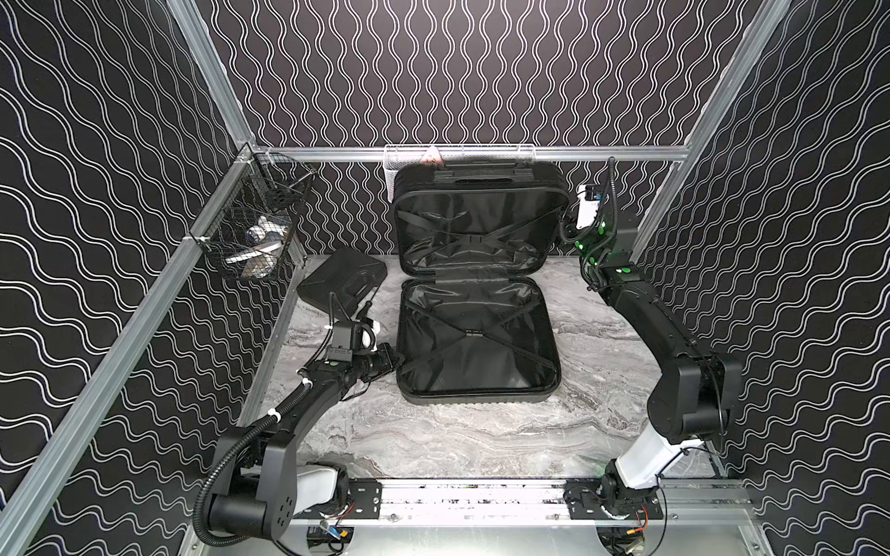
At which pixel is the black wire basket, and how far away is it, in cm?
(247, 231), 85.4 cm
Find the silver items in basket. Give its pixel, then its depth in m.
(258, 260), 0.841 m
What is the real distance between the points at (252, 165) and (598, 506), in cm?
117.2
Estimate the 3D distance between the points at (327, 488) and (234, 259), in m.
0.509
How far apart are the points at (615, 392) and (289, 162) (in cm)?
107.3
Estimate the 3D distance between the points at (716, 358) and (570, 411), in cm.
46.5
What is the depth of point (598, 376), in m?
0.946
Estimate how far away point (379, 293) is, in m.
1.126
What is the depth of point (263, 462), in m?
0.422
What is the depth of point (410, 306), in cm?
101.4
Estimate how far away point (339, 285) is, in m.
1.062
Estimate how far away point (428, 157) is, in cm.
89.5
